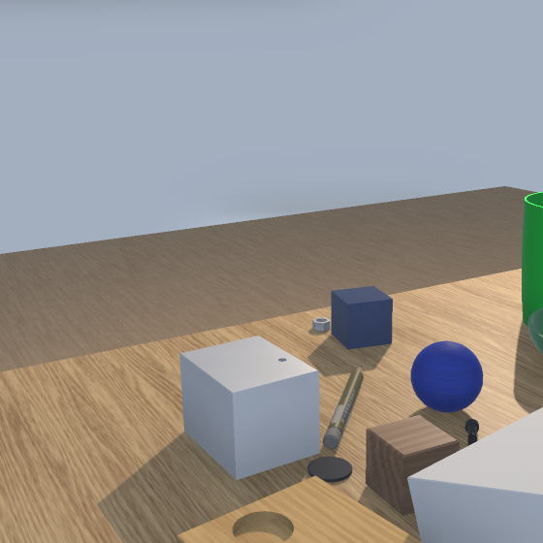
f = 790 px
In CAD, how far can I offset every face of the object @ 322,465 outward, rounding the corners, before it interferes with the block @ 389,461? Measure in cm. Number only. 1.1
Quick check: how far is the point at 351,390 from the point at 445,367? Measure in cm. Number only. 6.4
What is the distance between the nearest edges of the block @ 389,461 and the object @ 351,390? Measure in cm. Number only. 3.8
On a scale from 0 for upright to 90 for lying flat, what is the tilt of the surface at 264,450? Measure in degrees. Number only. 0
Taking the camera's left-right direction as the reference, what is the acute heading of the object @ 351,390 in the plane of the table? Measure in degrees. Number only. 75
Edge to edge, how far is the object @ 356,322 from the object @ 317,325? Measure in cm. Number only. 0.8
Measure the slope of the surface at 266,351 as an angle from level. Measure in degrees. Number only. 0
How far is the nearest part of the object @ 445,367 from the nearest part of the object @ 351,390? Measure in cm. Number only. 3.6
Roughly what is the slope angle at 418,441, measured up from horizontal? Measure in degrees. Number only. 0
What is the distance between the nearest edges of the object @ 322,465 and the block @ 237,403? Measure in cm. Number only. 0.7
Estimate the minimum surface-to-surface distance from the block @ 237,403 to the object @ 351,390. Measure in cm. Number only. 0.4
